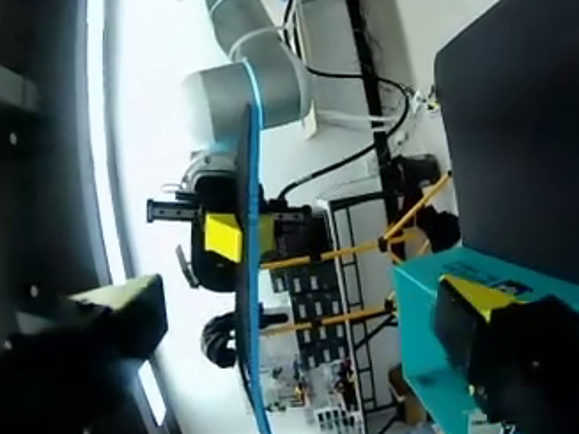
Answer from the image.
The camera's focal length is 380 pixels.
<question>From where this photo was taken, how far away is the point at 117,358? Give it in m.</question>
<answer>0.08 metres</answer>
<question>From where this photo was taken, how far away is the point at 555,291? Give it in m.</question>
<answer>0.40 metres</answer>
<question>From where this photo was taken, how far away is the point at 154,147? Give it in m.</question>
<answer>3.08 metres</answer>
<question>From where this photo was taken, how far away is the point at 130,172? Give it in m.</question>
<answer>3.10 metres</answer>
<question>From where this photo was taken, how far away is the point at 494,66? Give it in m.</question>
<answer>0.48 metres</answer>
<question>From where this photo was taken, how far away is the point at 342,364? Give it in m.</question>
<answer>2.99 metres</answer>
<question>What distance separates the point at 347,225 from the camera? Give it in m.</question>
<answer>3.20 metres</answer>
<question>Give the 3D distance separating the point at 130,172 and the point at 154,147. Give it in m.</question>
<answer>0.33 metres</answer>
